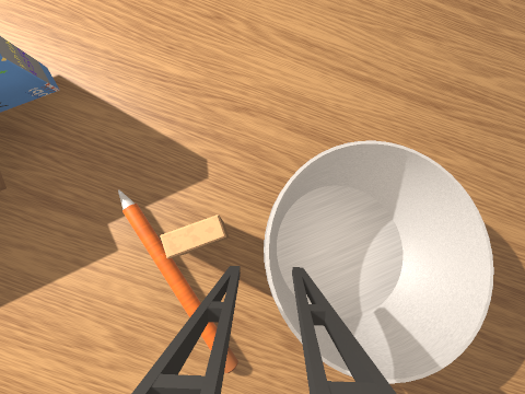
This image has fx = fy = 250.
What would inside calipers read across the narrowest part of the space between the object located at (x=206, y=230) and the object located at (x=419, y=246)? 1.9 cm
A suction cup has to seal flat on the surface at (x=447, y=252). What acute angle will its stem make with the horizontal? 11 degrees
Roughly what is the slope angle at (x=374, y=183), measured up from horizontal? 69 degrees
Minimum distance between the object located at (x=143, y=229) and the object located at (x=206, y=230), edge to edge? 0.9 cm
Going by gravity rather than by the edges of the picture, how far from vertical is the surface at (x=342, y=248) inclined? 90 degrees
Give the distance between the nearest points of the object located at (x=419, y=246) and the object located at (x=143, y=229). 4.5 cm
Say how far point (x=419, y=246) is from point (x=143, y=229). 17.9 cm
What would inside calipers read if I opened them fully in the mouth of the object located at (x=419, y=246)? 11.1 cm
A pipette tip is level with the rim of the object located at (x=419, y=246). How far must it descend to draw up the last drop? 5.0 cm
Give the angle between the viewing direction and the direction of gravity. 12 degrees
